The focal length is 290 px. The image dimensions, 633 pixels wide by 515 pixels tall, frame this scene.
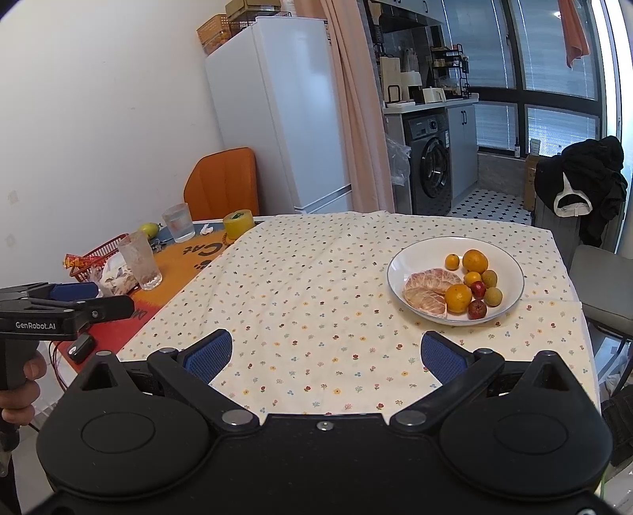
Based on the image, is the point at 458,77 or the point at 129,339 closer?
the point at 129,339

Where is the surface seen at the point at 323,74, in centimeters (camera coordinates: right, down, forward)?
(-0.9, -84.3, 114.2)

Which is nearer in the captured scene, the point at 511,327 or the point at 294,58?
the point at 511,327

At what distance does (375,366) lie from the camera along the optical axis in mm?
339

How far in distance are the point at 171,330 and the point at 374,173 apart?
4.045ft

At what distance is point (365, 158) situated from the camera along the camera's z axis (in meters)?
1.383

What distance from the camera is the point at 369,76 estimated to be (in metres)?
1.224

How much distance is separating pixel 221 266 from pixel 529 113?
2.853m

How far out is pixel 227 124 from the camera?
1332mm

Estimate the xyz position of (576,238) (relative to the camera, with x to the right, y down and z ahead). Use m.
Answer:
(1.080, -0.101, 0.924)

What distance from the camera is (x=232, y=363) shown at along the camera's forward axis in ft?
1.266

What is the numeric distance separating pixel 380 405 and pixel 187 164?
1.488m

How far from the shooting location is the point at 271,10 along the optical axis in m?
0.962

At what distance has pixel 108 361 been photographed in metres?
0.071

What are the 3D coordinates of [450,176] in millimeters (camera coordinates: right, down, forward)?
(1007, -686, 2149)

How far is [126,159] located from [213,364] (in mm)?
1466

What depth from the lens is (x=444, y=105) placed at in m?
1.794

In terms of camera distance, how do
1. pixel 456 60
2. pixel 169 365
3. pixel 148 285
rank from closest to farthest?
pixel 169 365
pixel 148 285
pixel 456 60

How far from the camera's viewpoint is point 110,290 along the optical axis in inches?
22.46

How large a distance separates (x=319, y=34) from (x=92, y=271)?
1301mm

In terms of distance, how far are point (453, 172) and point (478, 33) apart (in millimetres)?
1510

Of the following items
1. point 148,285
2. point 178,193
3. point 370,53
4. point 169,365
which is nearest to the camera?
point 169,365

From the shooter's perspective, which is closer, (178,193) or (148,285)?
(148,285)
